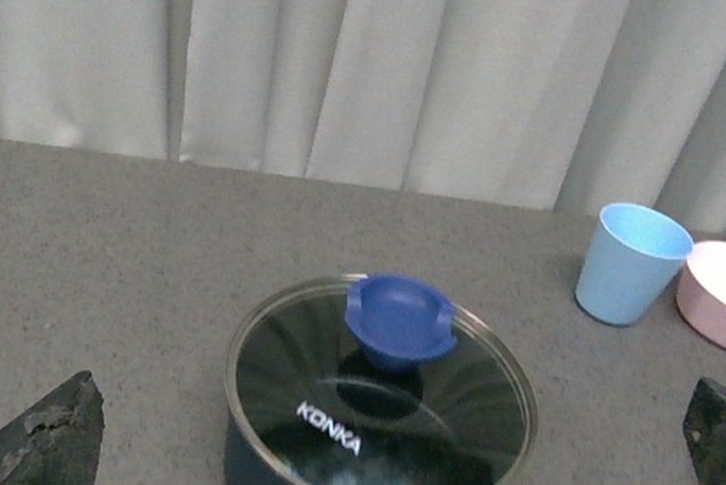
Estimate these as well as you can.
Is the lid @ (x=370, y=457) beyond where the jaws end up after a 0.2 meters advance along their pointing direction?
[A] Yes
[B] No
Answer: [B]
